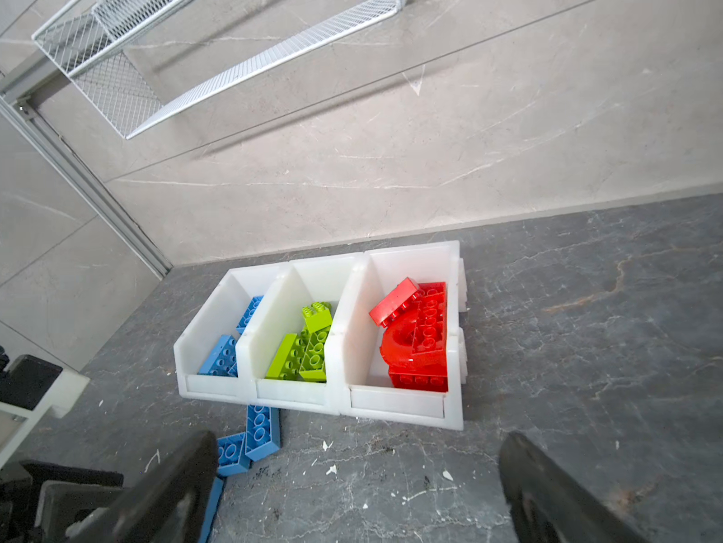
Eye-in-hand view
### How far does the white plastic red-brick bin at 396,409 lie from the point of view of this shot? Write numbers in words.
Twenty-eight centimetres

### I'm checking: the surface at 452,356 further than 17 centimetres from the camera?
Yes

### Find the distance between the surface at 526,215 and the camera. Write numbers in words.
Forty-eight centimetres

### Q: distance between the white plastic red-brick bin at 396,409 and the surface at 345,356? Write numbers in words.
Seven centimetres

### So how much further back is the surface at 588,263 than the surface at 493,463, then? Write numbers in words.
Eleven centimetres

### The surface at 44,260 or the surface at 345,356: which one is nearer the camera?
The surface at 345,356

